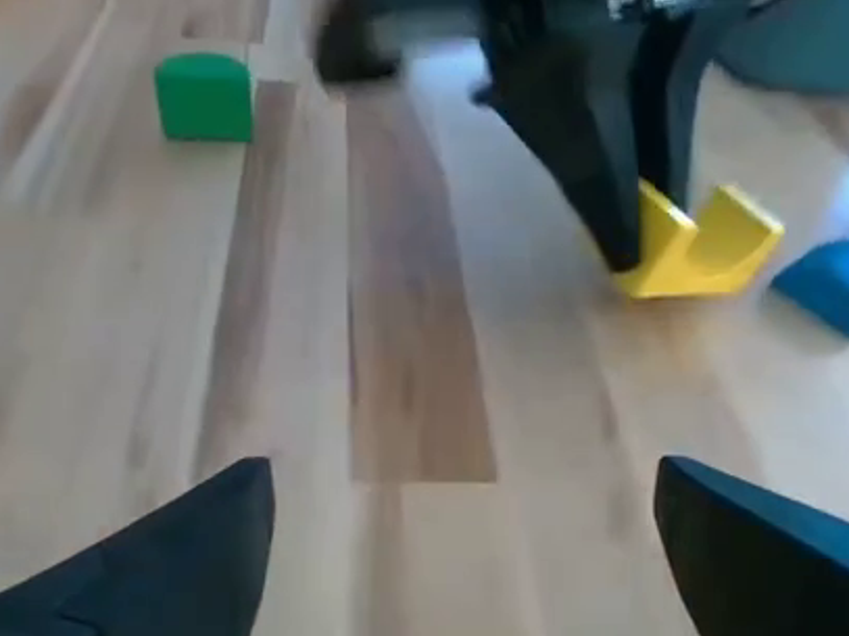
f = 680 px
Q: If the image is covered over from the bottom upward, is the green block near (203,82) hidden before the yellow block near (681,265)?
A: no
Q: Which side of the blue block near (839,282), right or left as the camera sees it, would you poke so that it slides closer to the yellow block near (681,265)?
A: right
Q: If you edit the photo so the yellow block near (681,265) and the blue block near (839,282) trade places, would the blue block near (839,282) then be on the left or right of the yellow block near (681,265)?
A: left
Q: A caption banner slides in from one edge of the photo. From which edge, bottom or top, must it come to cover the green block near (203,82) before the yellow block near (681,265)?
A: top
